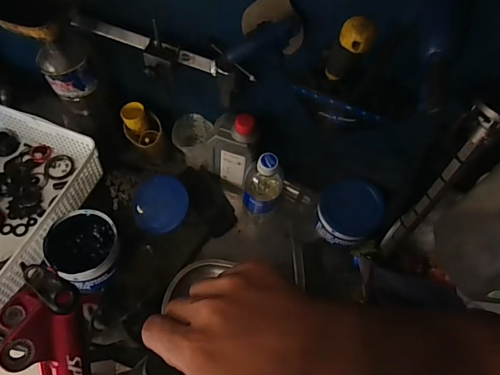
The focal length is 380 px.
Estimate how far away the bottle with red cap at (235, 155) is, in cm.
64.4
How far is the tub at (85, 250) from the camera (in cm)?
58.6
